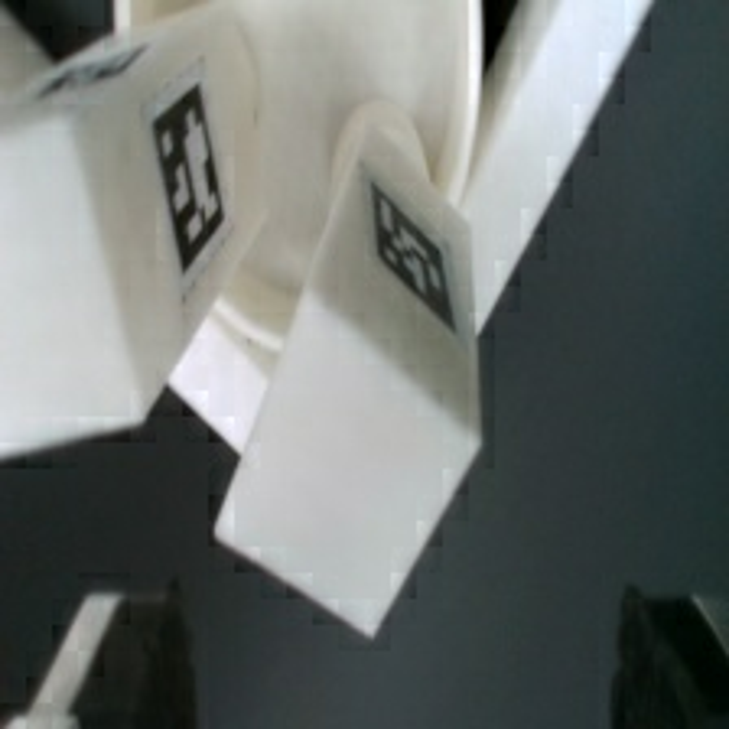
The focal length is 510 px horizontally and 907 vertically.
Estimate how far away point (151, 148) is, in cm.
10.7
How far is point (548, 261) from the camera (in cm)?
19.2
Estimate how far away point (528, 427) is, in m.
0.21
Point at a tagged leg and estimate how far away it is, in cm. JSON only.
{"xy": [343, 440], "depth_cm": 8.9}
